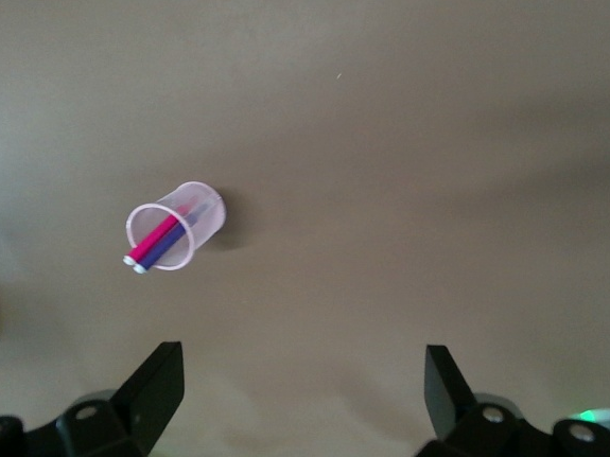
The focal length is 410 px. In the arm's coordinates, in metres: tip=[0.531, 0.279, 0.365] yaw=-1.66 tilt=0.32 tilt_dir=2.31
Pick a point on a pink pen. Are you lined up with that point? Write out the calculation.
Pink pen: pixel (140, 250)
Going straight down, the gripper lands at: (390, 149)
Offset right in the image ≈ -0.292 m
Offset up in the image ≈ -0.111 m
Image right, in the arm's axes = (cos(yaw), sin(yaw)) = (cos(-1.66), sin(-1.66)) = (-0.089, -0.996)
Image up, in the arm's axes = (-sin(yaw), cos(yaw)) = (0.996, -0.089)
Move = offset right × image right + offset up × image up = -0.292 × (-0.089, -0.996) + (-0.111) × (0.996, -0.089) = (-0.085, 0.301) m
Target = tip + move = (0.531, 0.279) + (-0.085, 0.301) = (0.446, 0.580) m
Length of the move = √((-0.085)² + 0.301²) = 0.313 m
Lined up (within 0.02 m)? 0.313 ≥ 0.02, so no
